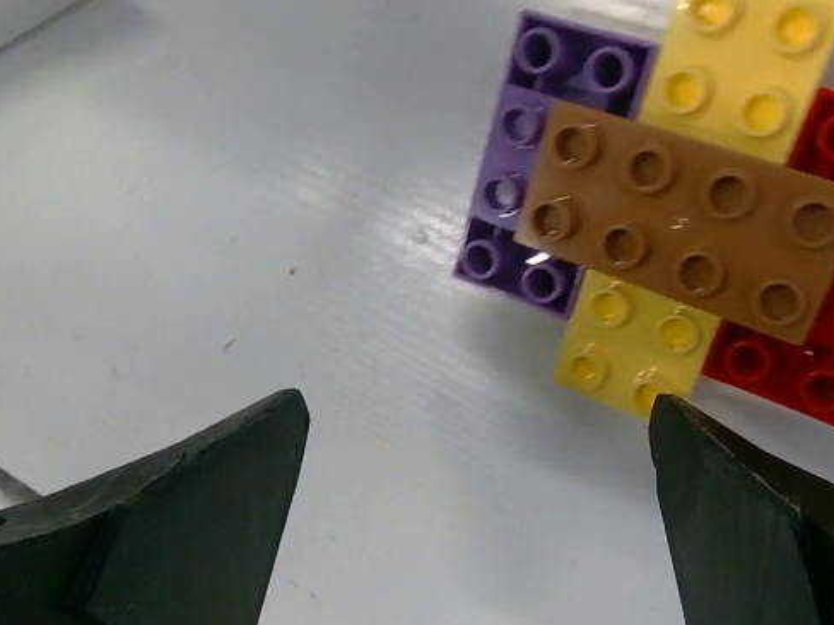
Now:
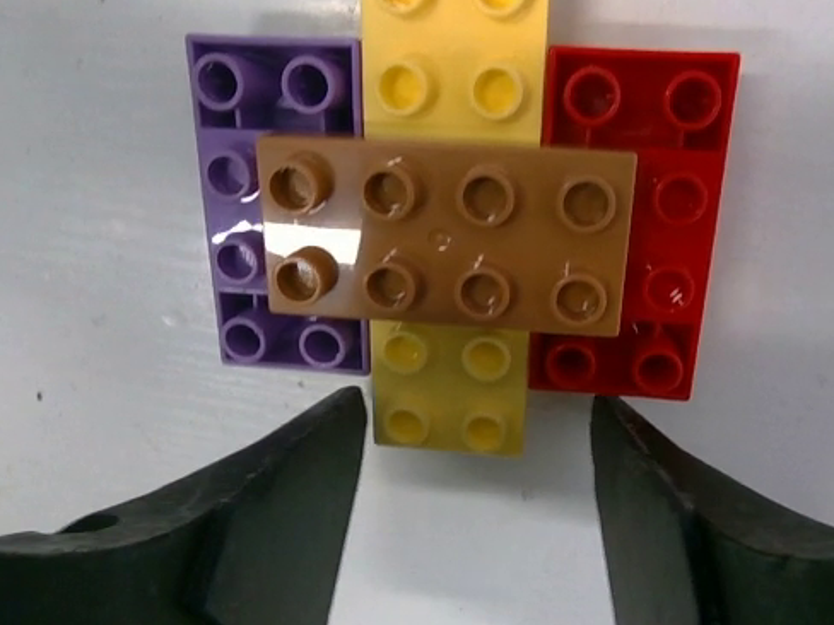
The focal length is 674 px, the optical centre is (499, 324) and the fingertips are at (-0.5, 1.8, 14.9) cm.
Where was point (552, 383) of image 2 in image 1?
[724, 373]
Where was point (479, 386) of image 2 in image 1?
[659, 355]
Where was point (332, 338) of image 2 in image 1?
[551, 279]
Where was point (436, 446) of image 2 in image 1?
[603, 398]
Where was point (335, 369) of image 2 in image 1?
[541, 307]
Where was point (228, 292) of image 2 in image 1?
[479, 219]
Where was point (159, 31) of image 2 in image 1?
[488, 4]
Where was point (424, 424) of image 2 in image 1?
[600, 375]
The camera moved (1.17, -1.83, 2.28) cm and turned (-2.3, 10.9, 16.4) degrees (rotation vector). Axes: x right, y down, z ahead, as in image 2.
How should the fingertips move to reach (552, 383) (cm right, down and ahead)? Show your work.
Match in image 1: (724, 373)
Lens distortion: small
Without the rotation = (724, 373) rotated by (2.3, -10.9, -16.4) degrees = (591, 300)
Disparity in y = 300 − 383 = -83 px
Pixels from centre = 300 − 324 = -24 px
Depth = (focal length × move down − pixels from centre × move ahead) / disparity = (674 × (-1.83) − (-24) × 2.28) / (-83) = (-1233.42 − (-54.72)) / (-83) = -1178.7 / (-83) = 14.2 cm
Right of the camera = (x − centre x) × depth / focal length = (552 − 499) × 14.2 / 674 = 1.1 cm
Down from the camera = (y − centre y) × depth / focal length = (383 − 324) × 14.2 / 674 = 1.2 cm
Offset = (right, down, depth) − fingertips = (1.1, 1.2, 14.2) − (-0.5, 1.8, 14.9) = (1.6, -0.6, -0.7) cm
Between the fingers? yes
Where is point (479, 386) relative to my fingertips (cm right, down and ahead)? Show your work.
Match in image 1: (659, 355)
Lens distortion: small
Without the rotation = (659, 355) rotated by (2.3, -10.9, -16.4) degrees = (528, 301)
Disparity in y = 301 − 386 = -85 px
Pixels from centre = 301 − 324 = -23 px
Depth = (focal length × move down − pixels from centre × move ahead) / disparity = (674 × (-1.83) − (-23) × 2.28) / (-85) = (-1233.42 − (-52.44)) / (-85) = -1180.98 / (-85) = 13.9 cm
Right of the camera = (x − centre x) × depth / focal length = (479 − 499) × 13.9 / 674 = -0.4 cm
Down from the camera = (y − centre y) × depth / focal length = (386 − 324) × 13.9 / 674 = 1.3 cm
Offset = (right, down, depth) − fingertips = (-0.4, 1.3, 13.9) − (-0.5, 1.8, 14.9) = (0.1, -0.5, -1.0) cm
Between the fingers? maybe
